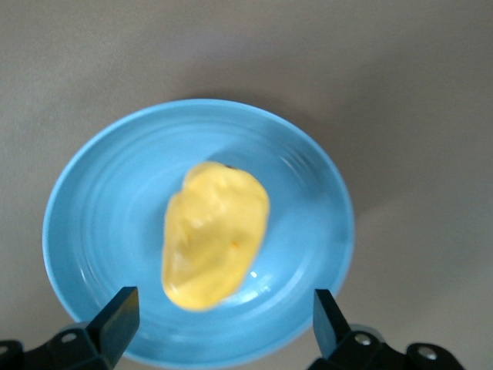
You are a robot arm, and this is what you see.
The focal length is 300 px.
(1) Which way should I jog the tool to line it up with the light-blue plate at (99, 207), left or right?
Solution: Left.
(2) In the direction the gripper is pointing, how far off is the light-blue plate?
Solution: Approximately 35 mm.
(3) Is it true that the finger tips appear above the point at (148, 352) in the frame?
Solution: Yes.
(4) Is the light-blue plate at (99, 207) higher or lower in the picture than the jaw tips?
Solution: Higher.
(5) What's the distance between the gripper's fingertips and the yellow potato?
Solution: Approximately 34 mm.
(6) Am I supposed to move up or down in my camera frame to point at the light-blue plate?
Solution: Up.
